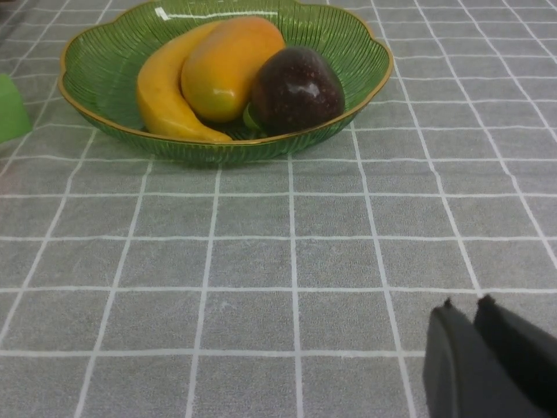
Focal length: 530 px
(1) Say which is nearer to the lens: the spot at x=303, y=44 or the spot at x=113, y=176.
Solution: The spot at x=113, y=176
(2) Which is the far one, the spot at x=197, y=25 or the spot at x=224, y=41?
Solution: The spot at x=197, y=25
(3) For this image, determine the depth of the spot at x=550, y=320.
Solution: Approximately 267 mm
(4) whats closer to the camera the plate @ x=112, y=64 or the spot at x=498, y=288
Solution: The spot at x=498, y=288
(5) What depth would a depth sensor at the camera report for the spot at x=282, y=266?
Solution: Approximately 293 mm
(6) Any idea how far the spot at x=498, y=288 is from the plate @ x=112, y=64?
Solution: Approximately 336 mm
